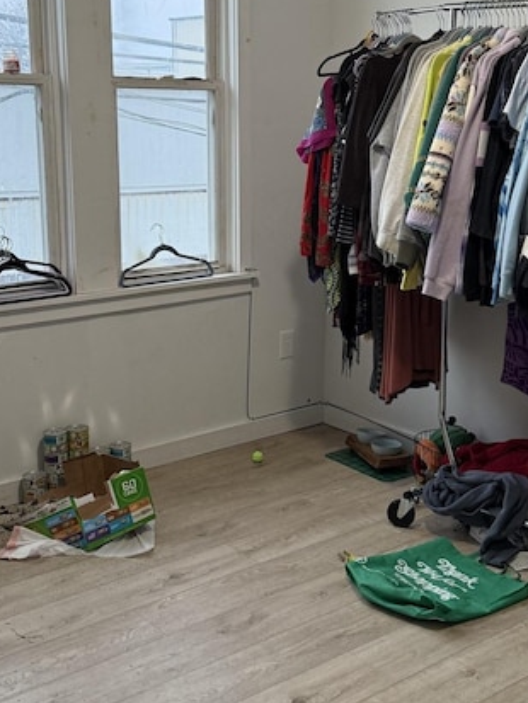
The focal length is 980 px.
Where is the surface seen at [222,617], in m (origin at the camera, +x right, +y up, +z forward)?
(-0.12, -0.77, 2.90)

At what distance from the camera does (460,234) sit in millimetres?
2929

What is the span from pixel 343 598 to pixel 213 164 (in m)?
1.91

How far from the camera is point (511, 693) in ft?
8.23

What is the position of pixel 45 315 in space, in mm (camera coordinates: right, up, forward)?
(-800, 134, 3605)

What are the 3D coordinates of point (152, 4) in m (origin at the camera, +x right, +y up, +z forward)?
(-0.43, 1.35, 3.74)

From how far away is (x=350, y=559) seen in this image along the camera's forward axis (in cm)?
319

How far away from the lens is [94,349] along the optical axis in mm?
3768

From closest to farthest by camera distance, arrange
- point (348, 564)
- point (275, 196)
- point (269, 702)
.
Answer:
point (269, 702)
point (348, 564)
point (275, 196)

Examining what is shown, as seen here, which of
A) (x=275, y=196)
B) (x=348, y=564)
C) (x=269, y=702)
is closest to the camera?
(x=269, y=702)

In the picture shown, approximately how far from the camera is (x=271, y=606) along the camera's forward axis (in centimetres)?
295

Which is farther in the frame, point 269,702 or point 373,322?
point 373,322

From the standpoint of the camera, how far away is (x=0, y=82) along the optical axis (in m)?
3.42

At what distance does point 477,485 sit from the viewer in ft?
10.7

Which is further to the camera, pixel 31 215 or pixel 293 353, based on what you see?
pixel 293 353

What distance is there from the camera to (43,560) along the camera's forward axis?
324 cm

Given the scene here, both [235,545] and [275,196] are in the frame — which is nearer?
[235,545]

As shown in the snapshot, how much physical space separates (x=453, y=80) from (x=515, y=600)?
5.15 ft

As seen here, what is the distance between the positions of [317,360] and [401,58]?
5.43ft

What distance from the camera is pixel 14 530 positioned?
3.36 meters

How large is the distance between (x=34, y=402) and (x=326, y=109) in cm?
151

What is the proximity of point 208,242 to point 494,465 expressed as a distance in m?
1.51

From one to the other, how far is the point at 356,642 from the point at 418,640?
17cm
